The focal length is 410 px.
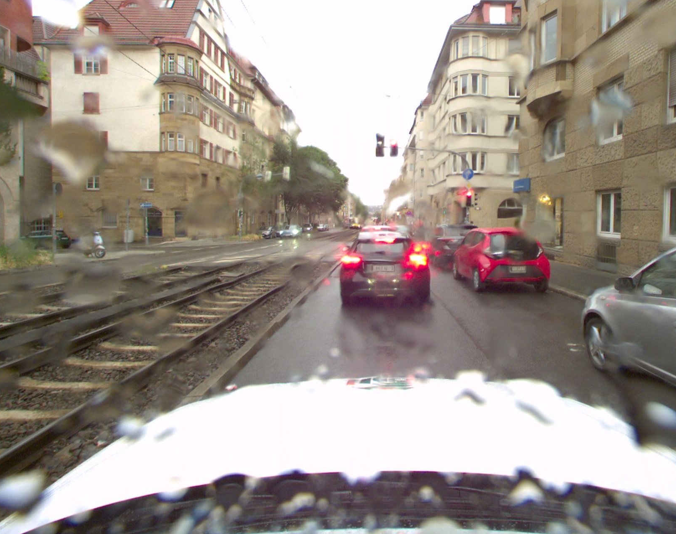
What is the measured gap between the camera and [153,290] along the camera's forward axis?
10292 mm

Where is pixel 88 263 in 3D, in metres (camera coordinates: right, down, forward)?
(-9.85, -0.22, 17.30)

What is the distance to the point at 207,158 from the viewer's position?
129ft

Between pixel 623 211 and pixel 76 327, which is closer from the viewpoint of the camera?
pixel 76 327

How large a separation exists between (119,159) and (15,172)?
17.5m

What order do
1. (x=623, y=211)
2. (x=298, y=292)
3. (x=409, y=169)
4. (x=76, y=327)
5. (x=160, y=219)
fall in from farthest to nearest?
(x=409, y=169) → (x=160, y=219) → (x=623, y=211) → (x=298, y=292) → (x=76, y=327)

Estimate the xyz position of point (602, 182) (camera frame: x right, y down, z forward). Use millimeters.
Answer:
(7955, -2469, 11317)

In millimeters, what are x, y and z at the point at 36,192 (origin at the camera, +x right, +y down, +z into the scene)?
(-27018, -6808, 38864)

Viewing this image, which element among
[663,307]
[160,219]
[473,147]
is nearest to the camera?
[663,307]

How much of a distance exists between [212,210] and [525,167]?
3132 cm

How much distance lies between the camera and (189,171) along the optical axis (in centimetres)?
3530

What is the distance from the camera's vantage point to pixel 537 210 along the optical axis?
53.0ft

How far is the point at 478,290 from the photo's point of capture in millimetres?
9058

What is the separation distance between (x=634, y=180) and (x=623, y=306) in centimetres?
843

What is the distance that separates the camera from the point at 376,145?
21.3m

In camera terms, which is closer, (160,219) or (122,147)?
(122,147)

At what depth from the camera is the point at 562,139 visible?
15.3 metres

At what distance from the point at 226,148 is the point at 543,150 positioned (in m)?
36.0

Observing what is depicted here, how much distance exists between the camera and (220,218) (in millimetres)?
43712

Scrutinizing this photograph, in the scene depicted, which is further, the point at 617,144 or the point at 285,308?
the point at 617,144

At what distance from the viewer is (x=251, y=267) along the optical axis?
1621 cm

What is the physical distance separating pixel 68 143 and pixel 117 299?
3430cm

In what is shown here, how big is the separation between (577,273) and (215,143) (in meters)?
37.7
